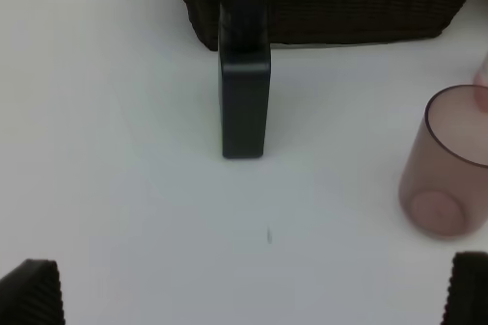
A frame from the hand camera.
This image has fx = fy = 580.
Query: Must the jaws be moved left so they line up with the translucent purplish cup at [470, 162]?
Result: no
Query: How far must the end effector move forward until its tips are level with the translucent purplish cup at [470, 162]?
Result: Roughly 21.3 centimeters ahead of the tips.
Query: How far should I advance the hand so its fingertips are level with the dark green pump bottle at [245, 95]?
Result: I'd say 27.9 centimeters.
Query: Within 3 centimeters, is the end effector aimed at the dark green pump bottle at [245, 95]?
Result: no
